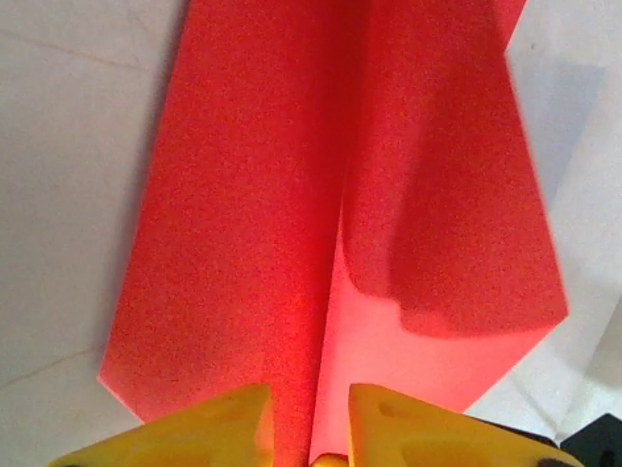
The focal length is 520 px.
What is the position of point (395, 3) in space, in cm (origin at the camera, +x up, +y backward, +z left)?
(4.5, -10.1, -1.7)

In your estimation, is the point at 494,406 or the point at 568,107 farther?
the point at 494,406

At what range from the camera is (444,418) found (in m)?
0.076

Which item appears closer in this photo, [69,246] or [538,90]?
[69,246]

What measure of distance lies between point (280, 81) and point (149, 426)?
59 millimetres

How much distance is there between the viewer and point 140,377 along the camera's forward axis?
0.091 m

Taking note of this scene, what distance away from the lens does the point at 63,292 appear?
0.248ft

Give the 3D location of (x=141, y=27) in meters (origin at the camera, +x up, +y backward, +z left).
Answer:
(0.028, -0.069, 0.023)

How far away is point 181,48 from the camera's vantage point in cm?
7.4

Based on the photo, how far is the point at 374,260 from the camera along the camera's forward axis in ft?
0.401

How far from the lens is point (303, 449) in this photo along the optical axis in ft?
0.440

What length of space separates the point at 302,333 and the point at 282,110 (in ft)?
0.170

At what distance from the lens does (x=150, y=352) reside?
3.55 inches

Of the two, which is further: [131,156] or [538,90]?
[538,90]

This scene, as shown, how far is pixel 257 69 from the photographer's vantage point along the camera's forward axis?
85mm

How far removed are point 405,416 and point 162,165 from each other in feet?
0.173

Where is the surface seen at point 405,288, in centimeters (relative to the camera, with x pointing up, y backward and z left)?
(-1.3, -12.7, -2.3)

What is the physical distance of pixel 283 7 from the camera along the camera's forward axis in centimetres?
8.4

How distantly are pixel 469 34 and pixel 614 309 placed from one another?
64.2cm

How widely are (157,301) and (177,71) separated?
1.49 inches

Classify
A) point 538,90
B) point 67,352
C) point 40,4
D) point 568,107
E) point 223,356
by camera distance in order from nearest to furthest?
point 40,4 → point 67,352 → point 223,356 → point 538,90 → point 568,107

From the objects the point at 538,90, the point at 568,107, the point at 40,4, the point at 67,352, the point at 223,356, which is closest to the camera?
the point at 40,4

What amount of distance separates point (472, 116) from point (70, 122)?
0.085 metres
